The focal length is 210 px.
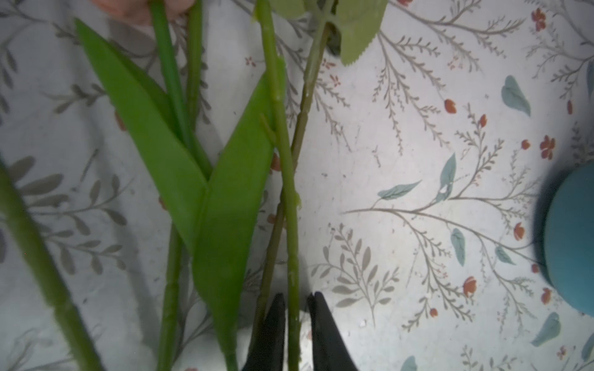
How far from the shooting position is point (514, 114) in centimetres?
13.7

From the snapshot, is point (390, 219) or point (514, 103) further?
point (514, 103)

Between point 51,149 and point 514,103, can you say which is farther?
point 514,103

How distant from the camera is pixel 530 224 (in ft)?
0.473

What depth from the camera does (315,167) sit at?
0.331ft

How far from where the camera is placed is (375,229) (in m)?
0.111

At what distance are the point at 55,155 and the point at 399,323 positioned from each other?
0.171m

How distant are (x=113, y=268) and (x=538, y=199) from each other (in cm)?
24.9

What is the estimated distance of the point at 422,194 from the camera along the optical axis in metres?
0.119

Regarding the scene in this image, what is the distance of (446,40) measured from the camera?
0.394 feet

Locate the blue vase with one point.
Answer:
[572,240]

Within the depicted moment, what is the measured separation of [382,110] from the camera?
110mm

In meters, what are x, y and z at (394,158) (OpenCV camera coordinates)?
(0.053, -0.014, 0.113)

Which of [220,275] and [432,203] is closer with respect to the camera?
[220,275]

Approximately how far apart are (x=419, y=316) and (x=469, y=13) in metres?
0.170

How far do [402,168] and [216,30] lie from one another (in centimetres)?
10.9

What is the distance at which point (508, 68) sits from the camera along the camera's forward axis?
13.4 cm

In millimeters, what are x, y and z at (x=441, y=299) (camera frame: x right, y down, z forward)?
(87, 64, 125)
